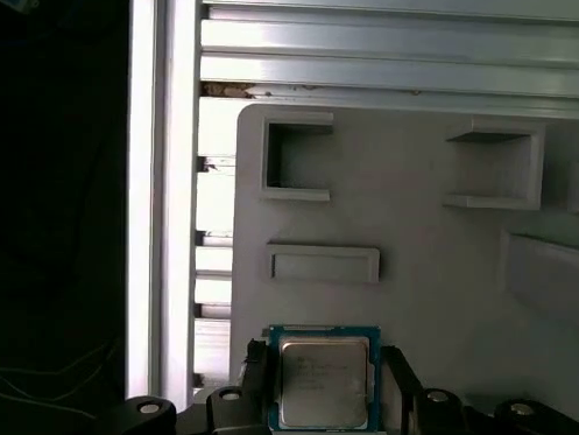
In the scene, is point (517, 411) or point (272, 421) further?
point (272, 421)

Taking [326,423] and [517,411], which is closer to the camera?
[517,411]

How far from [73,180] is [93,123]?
14.2 cm

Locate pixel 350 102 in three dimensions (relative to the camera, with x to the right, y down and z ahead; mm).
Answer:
(33, -62, 247)

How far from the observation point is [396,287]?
0.243m

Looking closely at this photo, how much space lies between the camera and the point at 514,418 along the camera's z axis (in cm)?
10.1

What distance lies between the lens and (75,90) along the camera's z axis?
107.7cm

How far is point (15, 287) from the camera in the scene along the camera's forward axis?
3.703ft

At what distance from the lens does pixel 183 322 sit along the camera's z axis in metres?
0.256

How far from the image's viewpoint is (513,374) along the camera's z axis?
0.245m

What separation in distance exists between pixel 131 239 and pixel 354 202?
12.2 centimetres

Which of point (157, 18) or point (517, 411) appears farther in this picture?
point (157, 18)

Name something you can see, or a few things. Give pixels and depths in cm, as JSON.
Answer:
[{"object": "grey tray", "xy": [423, 279], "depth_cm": 24.2}, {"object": "cpu", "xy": [325, 386], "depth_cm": 15.5}]

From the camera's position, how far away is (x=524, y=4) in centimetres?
23.6

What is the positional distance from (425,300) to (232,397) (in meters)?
0.149

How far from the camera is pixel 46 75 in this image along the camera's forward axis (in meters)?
1.074

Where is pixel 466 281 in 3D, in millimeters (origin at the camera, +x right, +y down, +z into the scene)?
(94, 34, 242)

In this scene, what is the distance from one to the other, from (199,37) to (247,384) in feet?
0.610
